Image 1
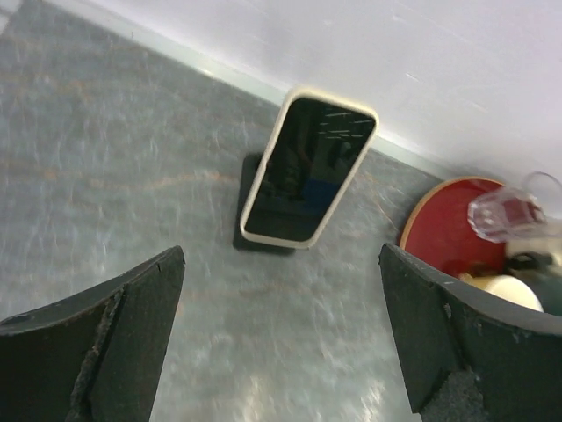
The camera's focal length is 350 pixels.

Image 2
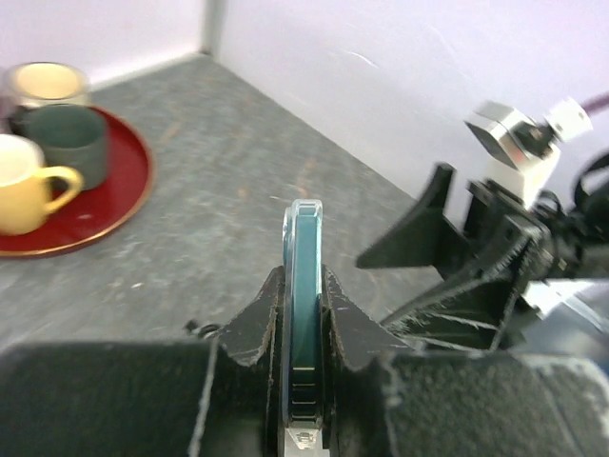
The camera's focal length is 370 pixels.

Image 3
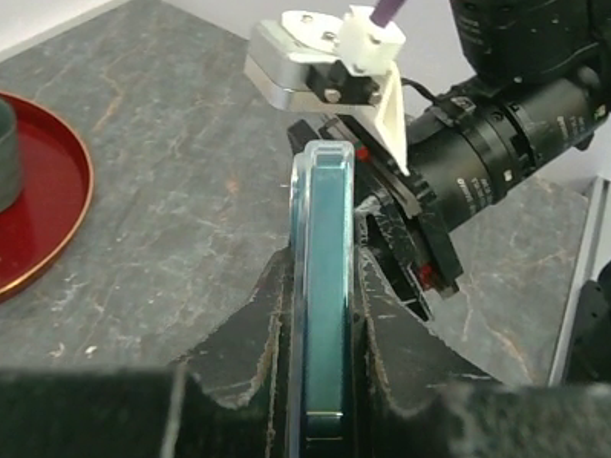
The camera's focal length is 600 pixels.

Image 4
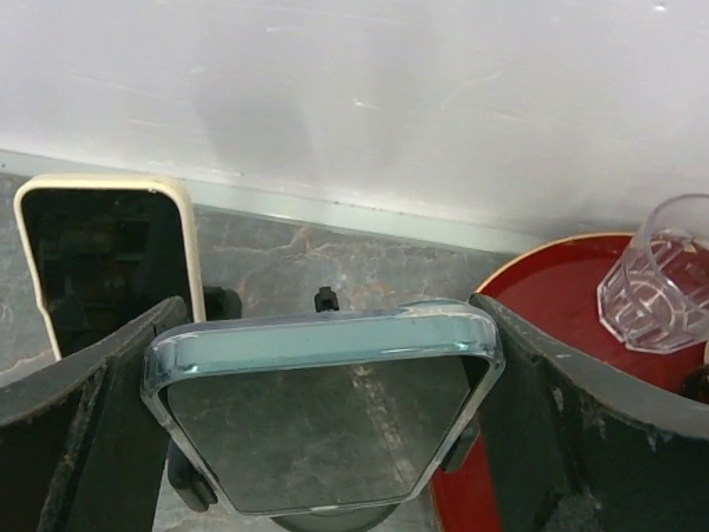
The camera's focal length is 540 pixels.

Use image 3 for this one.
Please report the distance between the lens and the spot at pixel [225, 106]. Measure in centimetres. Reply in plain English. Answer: Maybe 74.3 cm.
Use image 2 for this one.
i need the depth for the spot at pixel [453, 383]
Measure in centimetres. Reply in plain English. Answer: It's roughly 3.2 cm from the lens.
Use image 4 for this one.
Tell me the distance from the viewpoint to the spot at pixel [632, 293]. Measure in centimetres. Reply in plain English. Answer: 35.4 cm from the camera.
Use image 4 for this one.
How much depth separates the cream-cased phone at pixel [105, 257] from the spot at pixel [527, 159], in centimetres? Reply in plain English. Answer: The gap is 12.8 cm.
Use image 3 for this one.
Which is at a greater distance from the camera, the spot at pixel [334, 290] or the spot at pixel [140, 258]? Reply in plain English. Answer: I think the spot at pixel [140, 258].
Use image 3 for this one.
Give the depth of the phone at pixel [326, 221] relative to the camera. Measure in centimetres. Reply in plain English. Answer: Approximately 11.8 cm.
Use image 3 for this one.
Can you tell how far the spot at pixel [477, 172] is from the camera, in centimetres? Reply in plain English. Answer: Somewhere near 27.5 cm.
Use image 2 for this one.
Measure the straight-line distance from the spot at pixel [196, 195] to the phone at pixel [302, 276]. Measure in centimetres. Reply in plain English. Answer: Best guess: 52.0 cm.
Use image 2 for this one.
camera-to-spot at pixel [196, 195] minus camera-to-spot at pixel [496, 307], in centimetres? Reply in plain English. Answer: The spot at pixel [196, 195] is farther by 34.2 cm.
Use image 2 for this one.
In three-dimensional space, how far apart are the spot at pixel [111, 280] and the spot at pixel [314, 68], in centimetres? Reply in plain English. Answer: About 57.2 cm.
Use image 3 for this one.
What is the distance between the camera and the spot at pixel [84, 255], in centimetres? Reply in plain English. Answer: The camera is 55.8 cm from the spot at pixel [84, 255].
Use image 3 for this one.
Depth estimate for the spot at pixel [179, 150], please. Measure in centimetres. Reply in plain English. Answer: 67.4 cm from the camera.
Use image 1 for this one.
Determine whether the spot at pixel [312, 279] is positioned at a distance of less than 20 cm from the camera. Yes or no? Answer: No.
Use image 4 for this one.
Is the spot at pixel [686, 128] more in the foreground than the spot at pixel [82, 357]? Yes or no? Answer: No.
